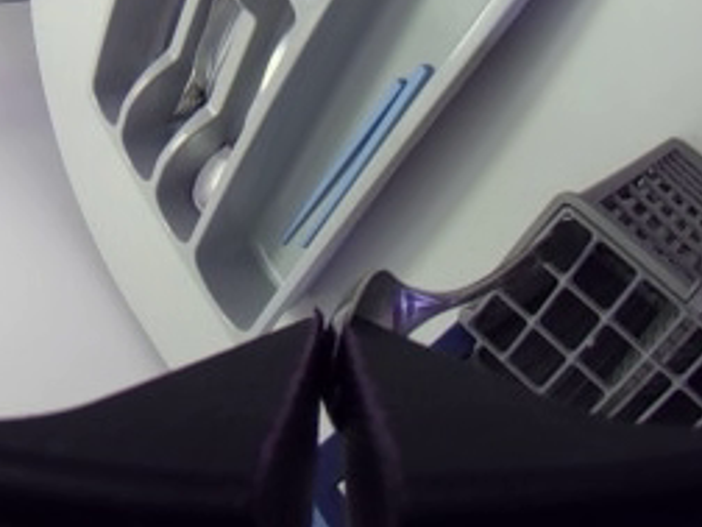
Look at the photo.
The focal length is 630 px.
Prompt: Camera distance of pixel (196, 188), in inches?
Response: It's roughly 19.4 inches from the lens.

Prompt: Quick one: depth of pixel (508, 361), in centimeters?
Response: Around 20.7 centimeters.

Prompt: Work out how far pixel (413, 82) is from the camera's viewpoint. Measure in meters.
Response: Its depth is about 0.339 meters.

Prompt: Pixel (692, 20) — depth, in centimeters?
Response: That's 23.0 centimeters.

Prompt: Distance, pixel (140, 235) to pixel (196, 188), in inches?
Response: It's about 8.1 inches.

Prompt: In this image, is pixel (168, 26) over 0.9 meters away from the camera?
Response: nope

